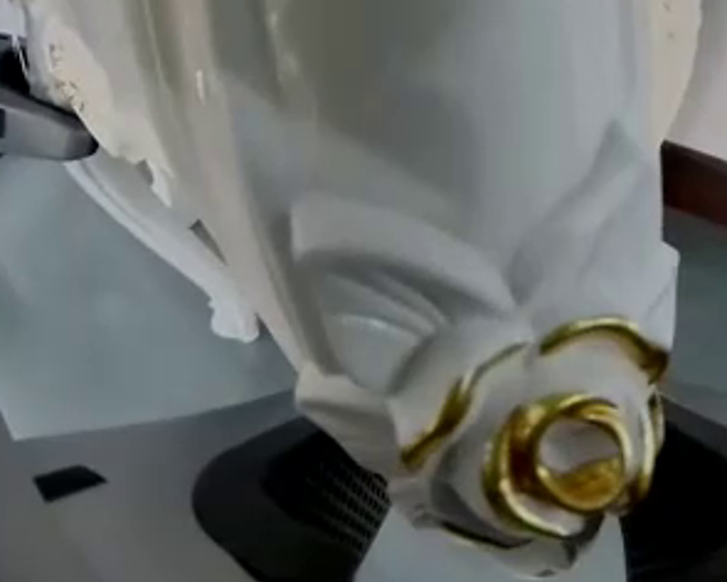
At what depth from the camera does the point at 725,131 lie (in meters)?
0.254

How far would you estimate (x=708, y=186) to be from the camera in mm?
308

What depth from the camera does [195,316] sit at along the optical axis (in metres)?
0.533

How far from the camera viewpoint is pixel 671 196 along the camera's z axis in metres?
0.358

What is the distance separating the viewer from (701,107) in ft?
0.851

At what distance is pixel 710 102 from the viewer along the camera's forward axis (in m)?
0.246

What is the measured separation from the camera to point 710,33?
0.198 meters

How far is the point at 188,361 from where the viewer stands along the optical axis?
0.500 meters

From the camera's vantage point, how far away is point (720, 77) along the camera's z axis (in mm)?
220
